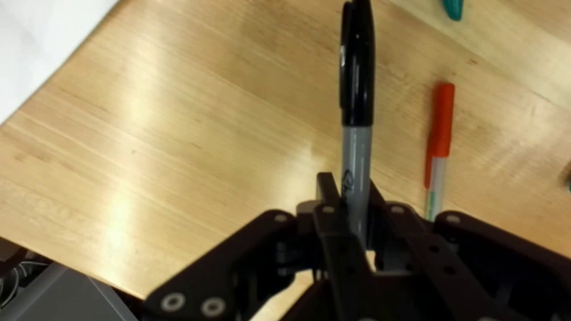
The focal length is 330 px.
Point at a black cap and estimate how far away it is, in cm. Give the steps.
Location: (357, 25)
Endpoints: (339, 62), (374, 63)
Size in the image = sqrt((374 - 339)**2 + (63 - 62)**2) = 35 px
Physical size ~ 1.4 cm
Distance = focal length * physical size / size in the image = 330 * 1.4 / 35 = 13.2 cm
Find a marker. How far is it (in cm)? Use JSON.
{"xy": [440, 132], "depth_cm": 18.7}
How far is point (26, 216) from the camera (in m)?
0.239
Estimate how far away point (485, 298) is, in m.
0.076
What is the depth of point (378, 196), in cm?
14.3
